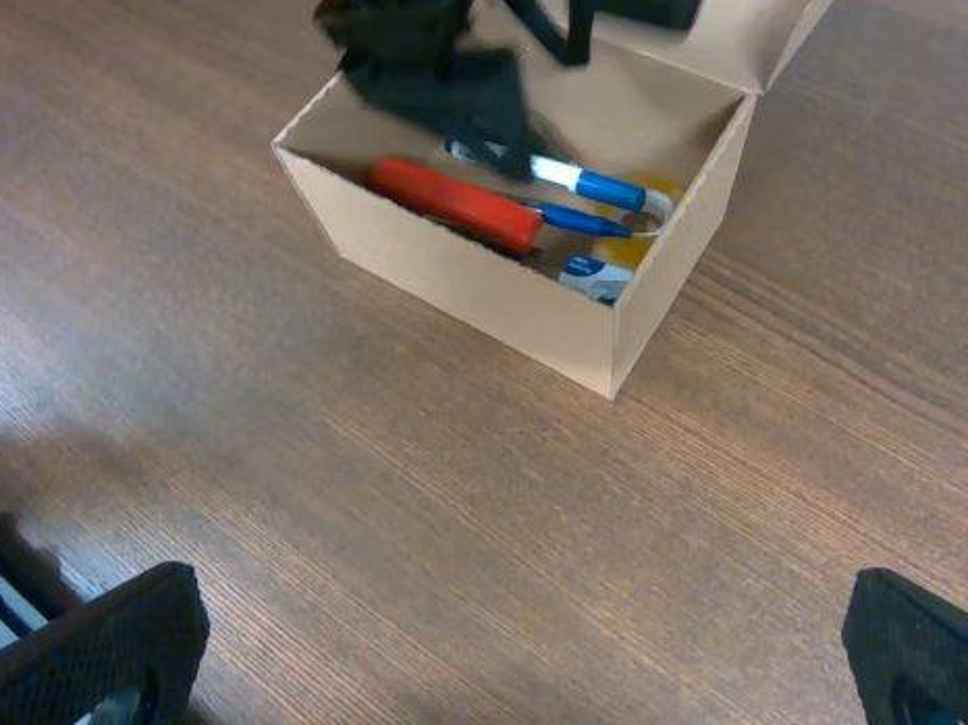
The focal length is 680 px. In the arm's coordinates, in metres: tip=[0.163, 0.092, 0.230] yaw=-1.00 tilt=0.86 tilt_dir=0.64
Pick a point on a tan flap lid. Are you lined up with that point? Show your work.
Tan flap lid: pixel (763, 11)
Spot straight below the gripper: (571, 640)
Error right in the image ≈ 0.107 m
Error up in the image ≈ 0.298 m
Image right, in the arm's axes = (cos(yaw), sin(yaw)) = (cos(-1.00), sin(-1.00)) = (0.540, -0.841)
Image up, in the arm's axes = (-sin(yaw), cos(yaw)) = (0.841, 0.540)
Move = error right × image right + error up × image up = 0.107 × (0.540, -0.841) + 0.298 × (0.841, 0.540) = (0.308, 0.071) m
Target = tip + move = (0.163, 0.092) + (0.308, 0.071) = (0.471, 0.163) m
Distance to move = √(0.308² + 0.071²) = 0.316 m
Lined up (within 0.02 m)? 0.316 ≥ 0.02, so no
